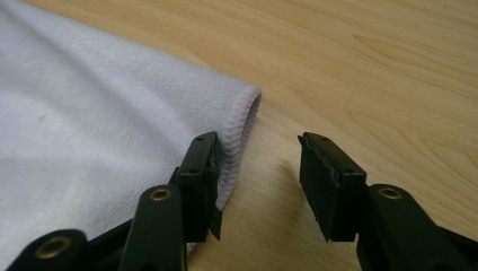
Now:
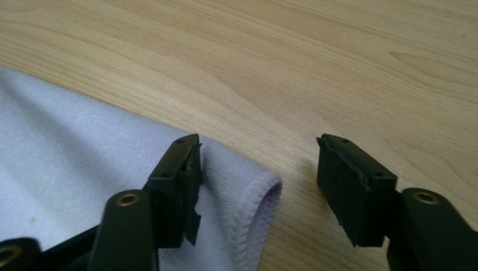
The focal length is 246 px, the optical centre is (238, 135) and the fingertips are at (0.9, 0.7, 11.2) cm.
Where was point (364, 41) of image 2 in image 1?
[331, 25]
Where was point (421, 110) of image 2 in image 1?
[378, 86]
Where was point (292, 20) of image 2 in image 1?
[266, 4]
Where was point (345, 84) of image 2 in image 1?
[313, 62]
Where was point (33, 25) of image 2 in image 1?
out of view
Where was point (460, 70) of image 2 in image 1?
[412, 53]
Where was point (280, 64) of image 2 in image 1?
[253, 43]
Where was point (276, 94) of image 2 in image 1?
[250, 69]
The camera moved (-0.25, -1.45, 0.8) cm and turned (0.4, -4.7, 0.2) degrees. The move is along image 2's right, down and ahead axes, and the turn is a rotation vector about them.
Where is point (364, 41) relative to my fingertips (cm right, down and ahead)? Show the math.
Match in image 1: (331, 25)
Lens distortion: small
Corrected for the turn = (331, 25) rotated by (-0.4, 4.7, -0.2) degrees = (354, 23)
Shift in y = 23 − 41 = -18 px
Pixels from centre = 23 − 135 = -112 px
Depth = (focal length × move down − pixels from centre × move ahead) ÷ shift = (246 × (-1.45) − (-112) × 0.8) ÷ (-18) = (-356.7 − (-89.6)) ÷ (-18) = -267.1 ÷ (-18) = 14.8 cm
Right of the camera = (x − centre x) × depth ÷ focal length = (364 − 238) × 14.8 ÷ 246 = 7.6 cm
Down from the camera = (y − centre y) × depth ÷ focal length = (41 − 135) × 14.8 ÷ 246 = -5.7 cm
From the fingertips = (right, down, depth) − fingertips = (7.6, -5.7, 14.8) − (0.9, 0.7, 11.2) = (6.7, -6.4, 3.6) cm
Would the fingertips close on that exact spot? no
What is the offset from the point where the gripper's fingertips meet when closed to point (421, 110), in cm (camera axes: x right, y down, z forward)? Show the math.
Match in image 1: (378, 86)
Lens distortion: small
Corrected for the turn = (378, 86) rotated by (-0.4, 4.7, -0.2) degrees = (406, 85)
Shift in y = 85 − 110 = -25 px
Pixels from centre = 85 − 135 = -50 px
Depth = (focal length × move down − pixels from centre × move ahead) ÷ shift = (246 × (-1.45) − (-50) × 0.8) ÷ (-25) = (-356.7 − (-40)) ÷ (-25) = -316.7 ÷ (-25) = 12.7 cm
Right of the camera = (x − centre x) × depth ÷ focal length = (421 − 238) × 12.7 ÷ 246 = 9.4 cm
Down from the camera = (y − centre y) × depth ÷ focal length = (110 − 135) × 12.7 ÷ 246 = -1.3 cm
From the fingertips = (right, down, depth) − fingertips = (9.4, -1.3, 12.7) − (0.9, 0.7, 11.2) = (8.5, -2.0, 1.5) cm
Would the fingertips close on that exact spot? no
